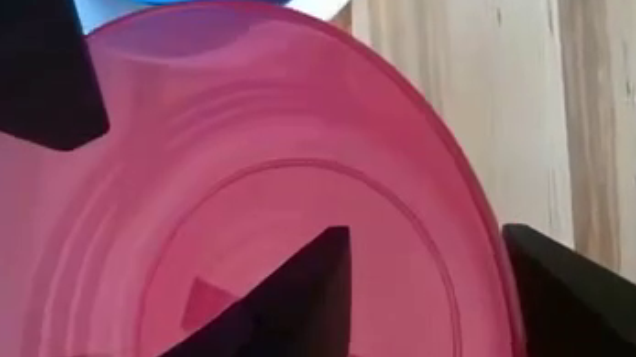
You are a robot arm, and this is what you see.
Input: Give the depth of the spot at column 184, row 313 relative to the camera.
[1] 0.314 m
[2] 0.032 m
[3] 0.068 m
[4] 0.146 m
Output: 4
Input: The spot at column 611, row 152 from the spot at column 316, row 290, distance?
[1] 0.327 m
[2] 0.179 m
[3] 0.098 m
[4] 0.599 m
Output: 2
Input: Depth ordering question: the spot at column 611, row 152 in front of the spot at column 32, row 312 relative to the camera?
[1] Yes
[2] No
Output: 2
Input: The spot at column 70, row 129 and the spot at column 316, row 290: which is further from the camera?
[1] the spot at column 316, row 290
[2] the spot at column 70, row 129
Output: 2
